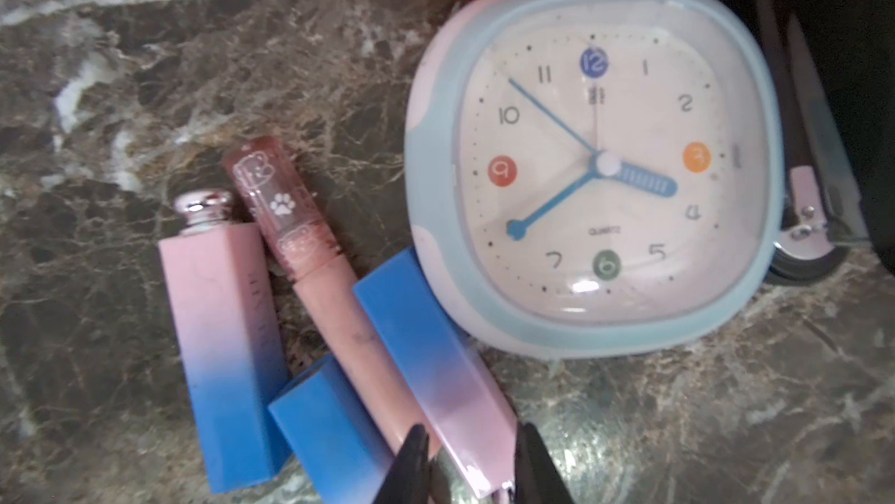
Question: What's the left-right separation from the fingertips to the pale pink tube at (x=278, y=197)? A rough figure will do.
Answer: 2 inches to the left, approximately.

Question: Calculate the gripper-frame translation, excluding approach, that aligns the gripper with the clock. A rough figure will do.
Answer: Needs 1 inch to the right and 2 inches up to point at the clock.

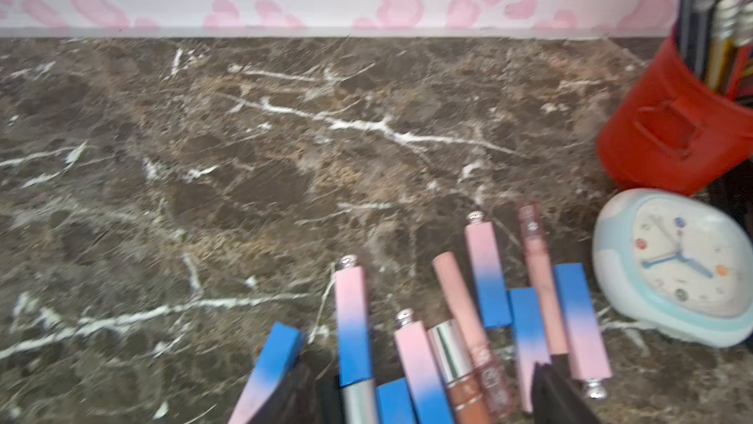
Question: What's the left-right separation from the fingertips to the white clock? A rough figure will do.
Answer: 7 inches to the right, approximately.

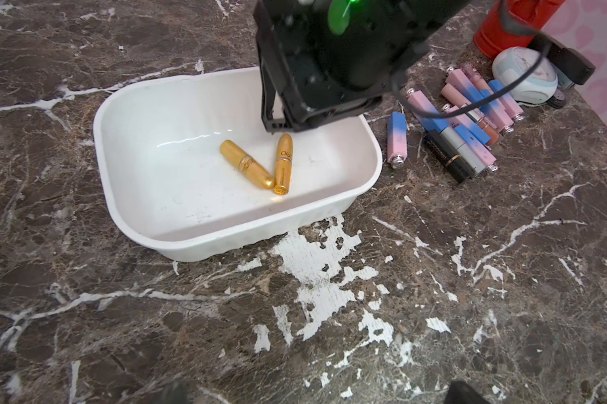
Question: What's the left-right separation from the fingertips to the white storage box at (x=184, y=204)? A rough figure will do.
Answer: 5 inches to the left, approximately.

